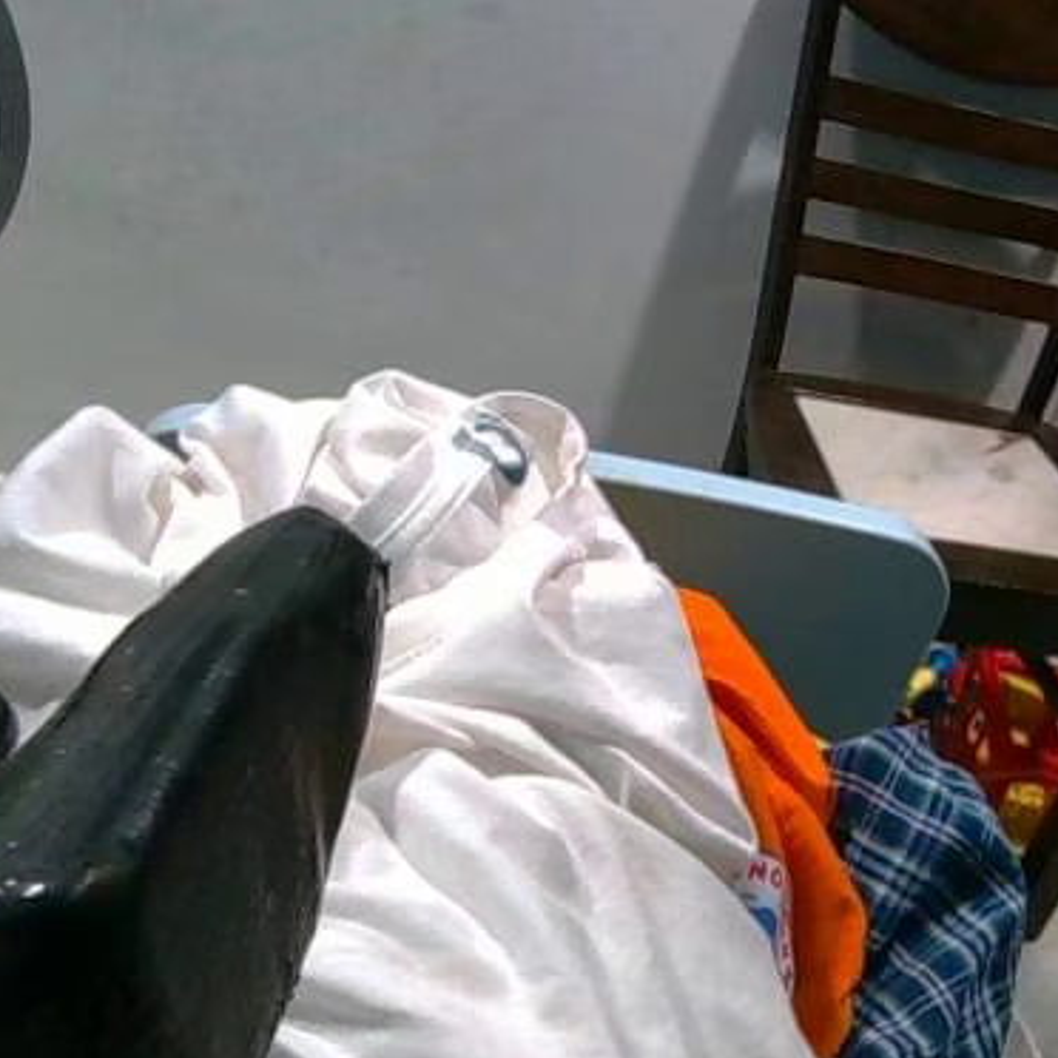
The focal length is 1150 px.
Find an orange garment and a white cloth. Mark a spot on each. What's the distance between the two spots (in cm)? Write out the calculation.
Orange garment: at (775, 752), depth ≈ 39.1 cm
White cloth: at (538, 999), depth ≈ 22.5 cm
Gap across the image ≈ 6.7 cm
Depth gap = 39.1 − 22.5 = 16.6 cm
Total distance = √(gap across the image² + depth gap²) = √(6.7² + 16.6²) = 17.9 cm
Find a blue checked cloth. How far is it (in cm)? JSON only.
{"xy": [931, 863], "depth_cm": 38.3}
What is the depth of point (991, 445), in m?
1.163
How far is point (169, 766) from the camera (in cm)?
6.4
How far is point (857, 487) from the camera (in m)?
1.013
